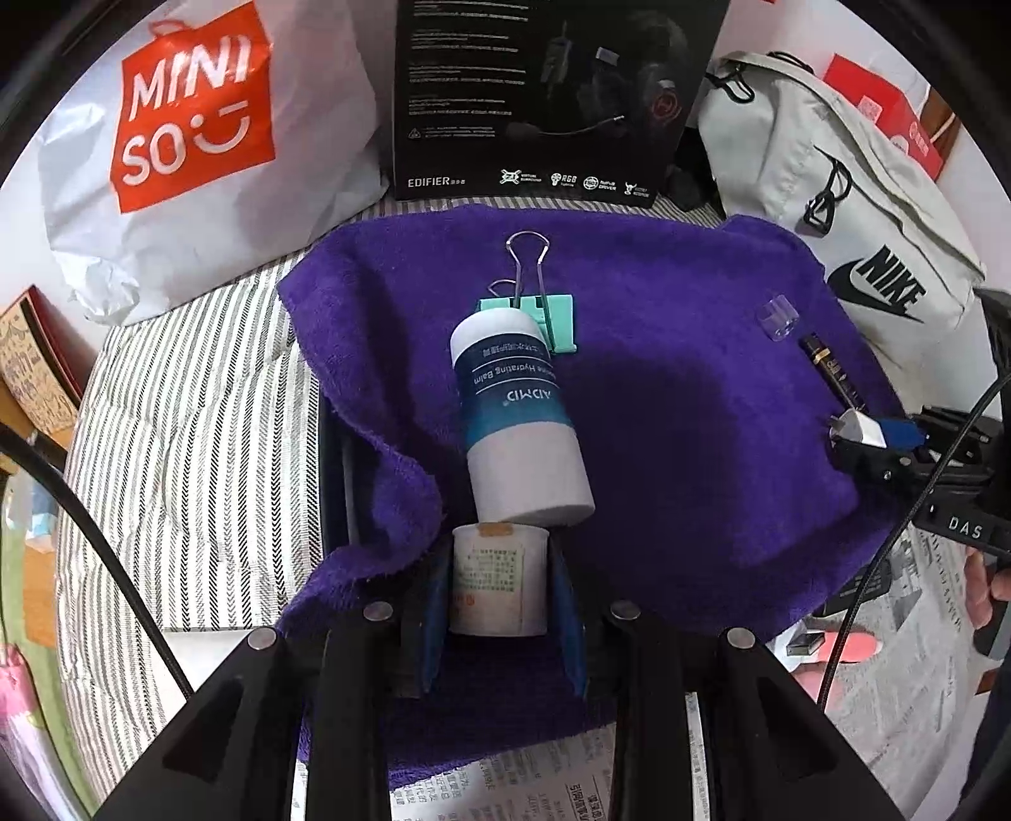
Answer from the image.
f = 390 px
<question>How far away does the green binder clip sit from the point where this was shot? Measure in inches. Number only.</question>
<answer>6.3</answer>
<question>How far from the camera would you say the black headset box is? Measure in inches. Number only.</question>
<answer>7.3</answer>
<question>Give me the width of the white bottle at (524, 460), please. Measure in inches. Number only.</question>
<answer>1.2</answer>
